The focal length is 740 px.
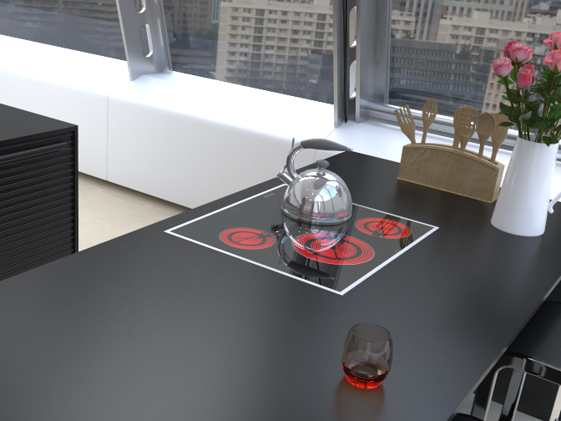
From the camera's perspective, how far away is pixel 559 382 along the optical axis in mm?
1798

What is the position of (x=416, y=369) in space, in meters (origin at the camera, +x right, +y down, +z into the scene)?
(0.27, 0.32, 1.50)

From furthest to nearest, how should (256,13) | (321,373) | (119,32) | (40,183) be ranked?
1. (119,32)
2. (256,13)
3. (40,183)
4. (321,373)

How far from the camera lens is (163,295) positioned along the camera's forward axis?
66.5 inches

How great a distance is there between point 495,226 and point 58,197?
69.4 inches

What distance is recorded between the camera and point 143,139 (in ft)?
15.3

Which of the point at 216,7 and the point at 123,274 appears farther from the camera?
the point at 216,7

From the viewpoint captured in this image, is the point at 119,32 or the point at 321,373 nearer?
the point at 321,373

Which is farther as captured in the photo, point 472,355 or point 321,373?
point 472,355

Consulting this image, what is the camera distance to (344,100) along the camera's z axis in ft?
13.4

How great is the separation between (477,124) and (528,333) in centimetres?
87

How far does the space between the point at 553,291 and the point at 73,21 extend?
397 centimetres

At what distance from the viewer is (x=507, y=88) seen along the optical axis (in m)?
2.21

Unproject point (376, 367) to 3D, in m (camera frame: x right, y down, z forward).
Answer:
(0.18, 0.29, 1.38)

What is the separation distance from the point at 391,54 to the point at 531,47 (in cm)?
74

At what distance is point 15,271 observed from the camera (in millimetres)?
2964

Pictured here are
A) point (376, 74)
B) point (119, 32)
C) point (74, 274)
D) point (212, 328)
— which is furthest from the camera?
point (119, 32)

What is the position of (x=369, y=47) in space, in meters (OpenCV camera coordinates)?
(0.47, -0.86, 4.01)

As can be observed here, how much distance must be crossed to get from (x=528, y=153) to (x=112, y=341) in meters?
1.39

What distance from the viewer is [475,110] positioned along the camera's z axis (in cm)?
257

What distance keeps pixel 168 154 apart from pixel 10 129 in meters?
1.72

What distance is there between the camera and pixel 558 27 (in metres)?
3.55

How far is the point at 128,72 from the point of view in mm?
4986
